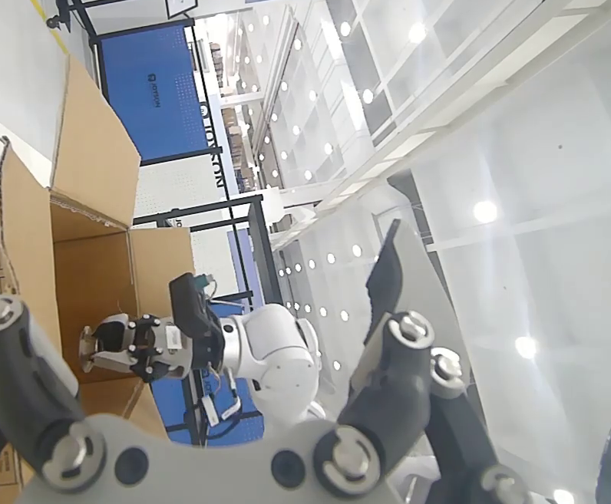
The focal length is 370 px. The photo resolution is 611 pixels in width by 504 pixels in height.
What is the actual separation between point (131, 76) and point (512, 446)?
5.87 meters

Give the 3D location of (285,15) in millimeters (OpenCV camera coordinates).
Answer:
(-222, -3327, 4919)

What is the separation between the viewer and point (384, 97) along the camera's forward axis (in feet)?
18.03

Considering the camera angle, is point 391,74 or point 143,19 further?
point 391,74

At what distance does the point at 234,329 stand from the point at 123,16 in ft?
12.46

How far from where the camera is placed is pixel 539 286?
493.2 cm

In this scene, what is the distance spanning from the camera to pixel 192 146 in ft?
10.52

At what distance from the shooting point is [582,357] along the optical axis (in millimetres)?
4837

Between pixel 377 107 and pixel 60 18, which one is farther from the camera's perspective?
pixel 377 107

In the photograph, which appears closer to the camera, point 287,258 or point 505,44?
point 505,44

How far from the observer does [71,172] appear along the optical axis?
0.26 metres

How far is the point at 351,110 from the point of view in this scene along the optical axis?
18.573 ft

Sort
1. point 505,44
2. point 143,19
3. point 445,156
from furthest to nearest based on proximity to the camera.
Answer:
point 445,156 > point 505,44 > point 143,19

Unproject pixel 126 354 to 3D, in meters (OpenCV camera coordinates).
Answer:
(-0.210, 0.126, 0.417)

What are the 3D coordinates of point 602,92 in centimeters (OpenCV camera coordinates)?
(312.5, -168.0, 431.7)

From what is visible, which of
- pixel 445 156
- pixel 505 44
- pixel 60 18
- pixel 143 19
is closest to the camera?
pixel 60 18

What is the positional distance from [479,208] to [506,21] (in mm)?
2126

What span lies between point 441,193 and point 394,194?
82.2 centimetres

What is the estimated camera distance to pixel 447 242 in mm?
5484

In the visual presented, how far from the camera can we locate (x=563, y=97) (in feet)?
14.85

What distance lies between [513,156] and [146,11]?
14.503 ft

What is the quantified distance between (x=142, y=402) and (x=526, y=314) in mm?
5327

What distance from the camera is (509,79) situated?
4732mm
